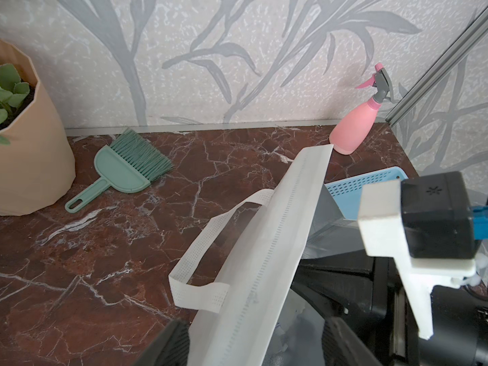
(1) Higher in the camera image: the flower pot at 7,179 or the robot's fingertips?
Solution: In the camera image, the flower pot at 7,179 appears higher than the robot's fingertips.
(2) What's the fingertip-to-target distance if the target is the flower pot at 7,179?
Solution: My estimate: 39.4 centimeters.
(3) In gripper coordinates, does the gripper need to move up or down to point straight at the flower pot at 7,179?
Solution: The gripper should go down.
